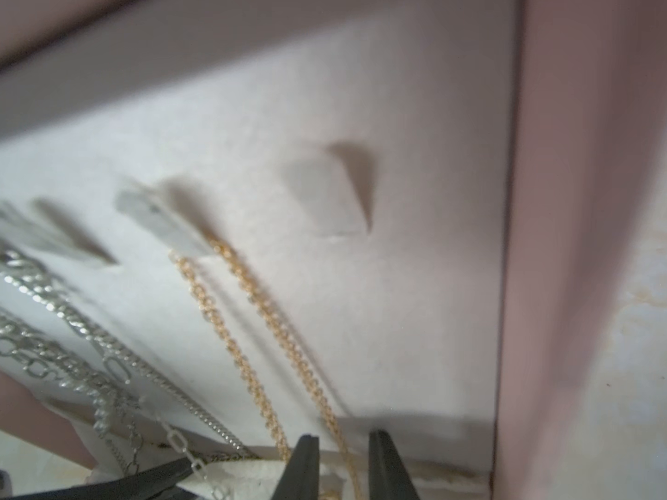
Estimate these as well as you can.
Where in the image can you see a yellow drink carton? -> not in view
